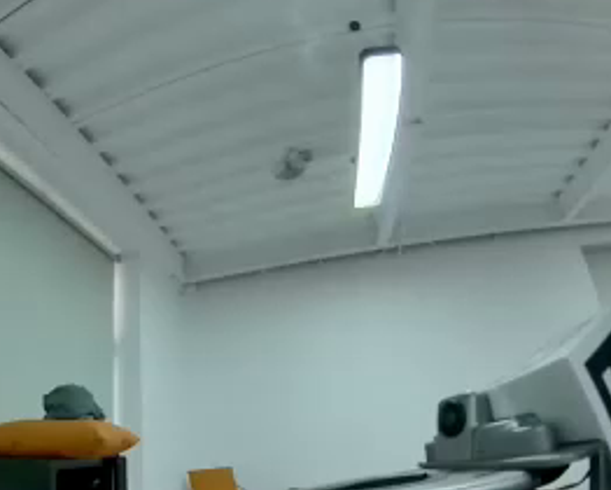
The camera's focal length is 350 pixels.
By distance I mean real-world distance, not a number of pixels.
The point at column 73, row 320 lies at a distance from the point at column 166, row 467 of about 1.37 metres.
From the look of it, the point at column 325, row 442 is 2.74 metres from the camera.
Of the point at column 239, row 365 and the point at column 274, row 127, the lower depth value goes to the point at column 274, row 127.
The camera is separated from the point at column 73, row 320 by 1.77 metres.
The camera sees the point at column 434, row 250 at a depth of 3.66 metres.
Looking through the camera, the point at column 250, row 390 is about 2.96 metres away.
